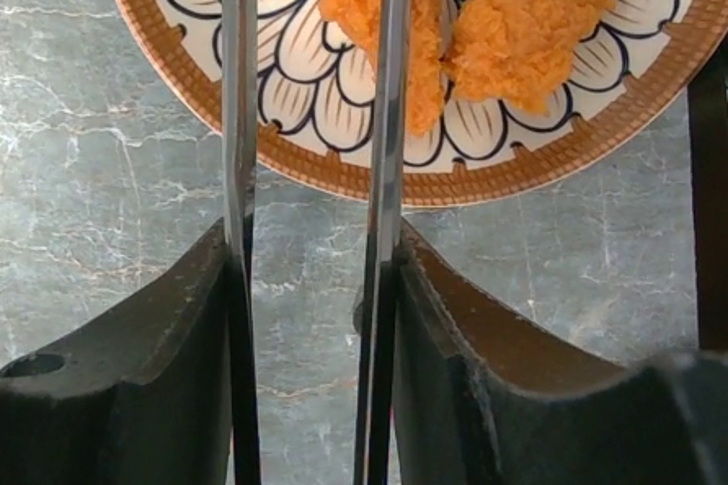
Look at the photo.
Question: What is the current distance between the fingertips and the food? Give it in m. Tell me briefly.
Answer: Around 0.104 m to the food.

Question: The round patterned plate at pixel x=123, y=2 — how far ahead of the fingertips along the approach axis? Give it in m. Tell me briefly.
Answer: Looks like 0.084 m.

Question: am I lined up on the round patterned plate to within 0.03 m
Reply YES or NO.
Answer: NO

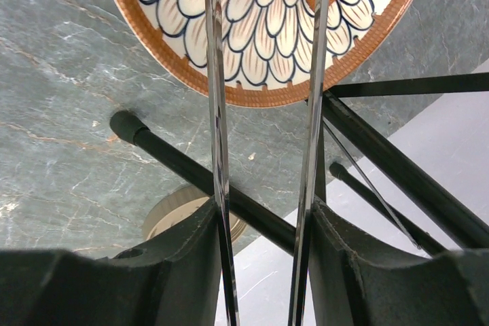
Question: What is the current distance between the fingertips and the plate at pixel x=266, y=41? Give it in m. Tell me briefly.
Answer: Around 0.119 m to the plate at pixel x=266, y=41.

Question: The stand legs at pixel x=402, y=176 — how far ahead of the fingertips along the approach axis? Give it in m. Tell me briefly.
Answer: Looks like 0.029 m.

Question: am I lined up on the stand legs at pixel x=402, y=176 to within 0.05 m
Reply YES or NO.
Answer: NO

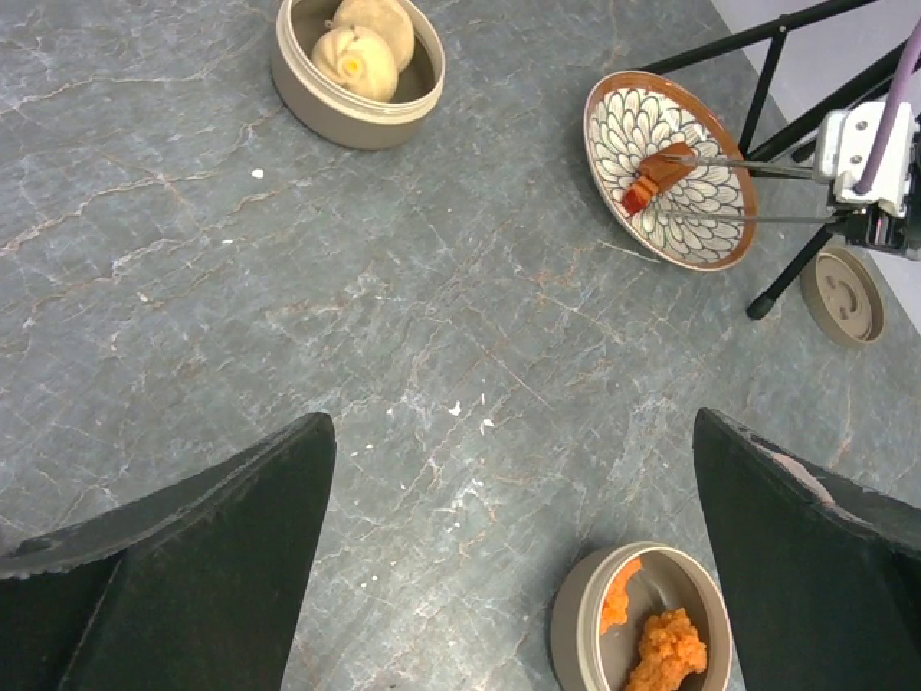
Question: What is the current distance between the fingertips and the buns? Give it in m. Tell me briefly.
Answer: Around 0.353 m to the buns.

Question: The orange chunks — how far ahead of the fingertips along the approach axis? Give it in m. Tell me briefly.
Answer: Looks like 0.023 m.

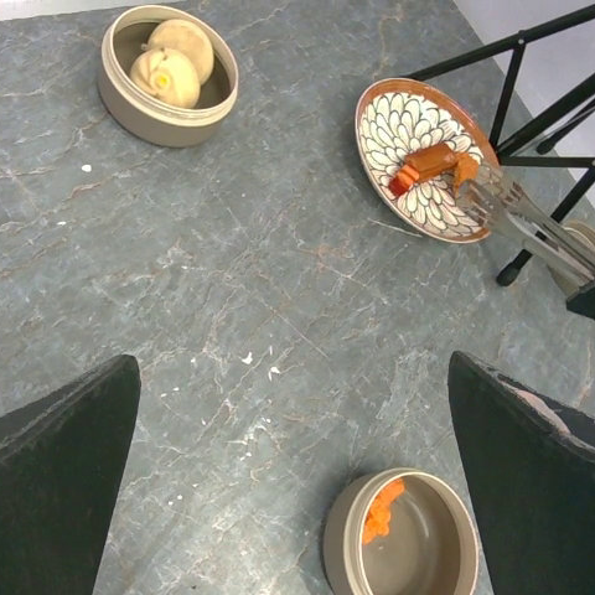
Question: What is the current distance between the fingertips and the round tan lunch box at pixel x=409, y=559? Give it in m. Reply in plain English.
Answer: Around 0.358 m to the round tan lunch box at pixel x=409, y=559.

